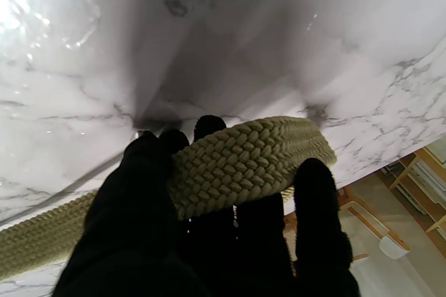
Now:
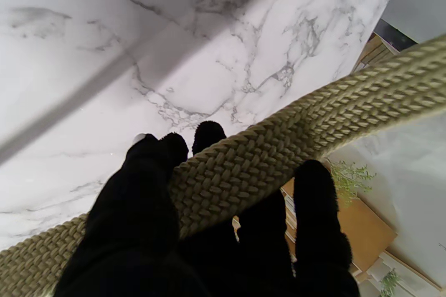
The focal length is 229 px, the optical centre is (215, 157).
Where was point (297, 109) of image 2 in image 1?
moved
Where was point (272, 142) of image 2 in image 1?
moved
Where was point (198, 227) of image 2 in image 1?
moved
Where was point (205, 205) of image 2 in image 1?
moved
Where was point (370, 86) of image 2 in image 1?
moved
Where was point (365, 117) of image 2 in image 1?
moved
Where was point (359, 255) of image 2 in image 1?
out of view
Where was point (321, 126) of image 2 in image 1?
moved
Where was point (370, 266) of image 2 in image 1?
out of view
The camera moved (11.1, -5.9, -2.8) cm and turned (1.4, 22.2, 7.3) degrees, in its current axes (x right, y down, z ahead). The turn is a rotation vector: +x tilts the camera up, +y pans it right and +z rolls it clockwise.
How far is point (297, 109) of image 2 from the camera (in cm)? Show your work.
Match in image 1: it moved, so can't triangulate
Estimated depth ≈ 11.1 cm
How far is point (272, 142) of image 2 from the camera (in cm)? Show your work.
Match in image 1: it moved, so can't triangulate
Estimated depth ≈ 10.5 cm
